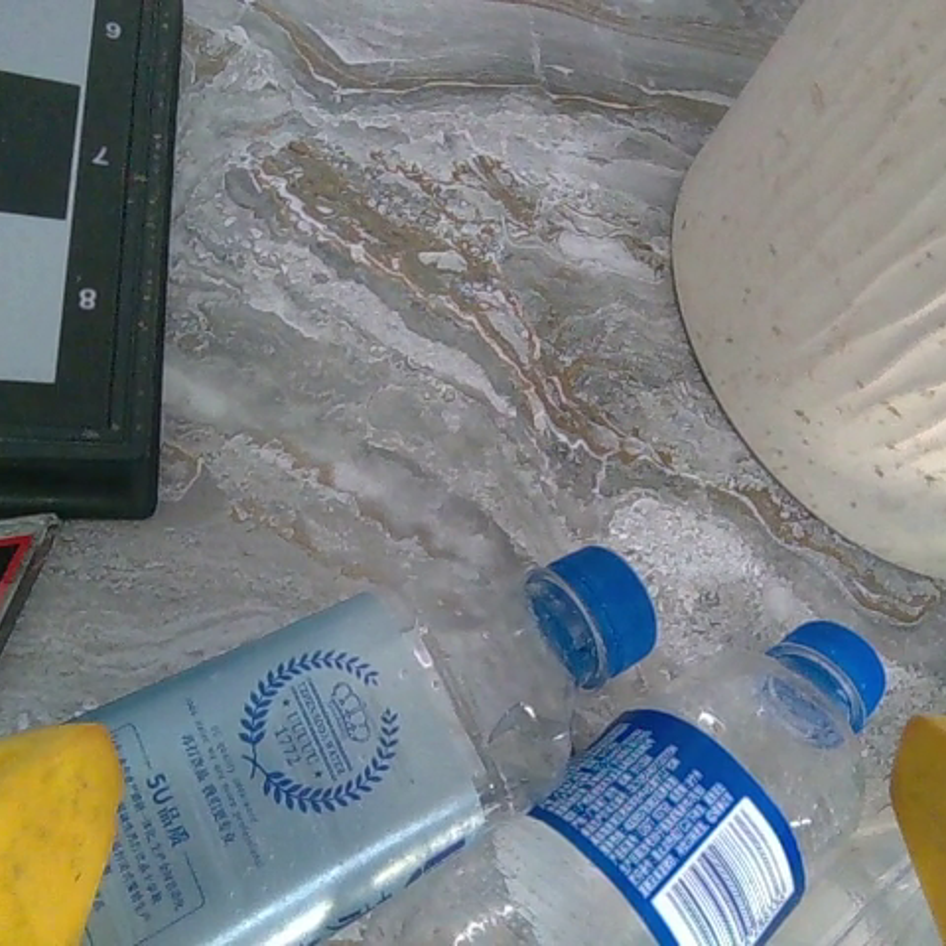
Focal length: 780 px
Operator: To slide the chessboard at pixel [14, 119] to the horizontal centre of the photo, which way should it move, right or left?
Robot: Right.
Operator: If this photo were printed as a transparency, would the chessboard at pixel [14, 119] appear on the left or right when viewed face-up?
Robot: Left.
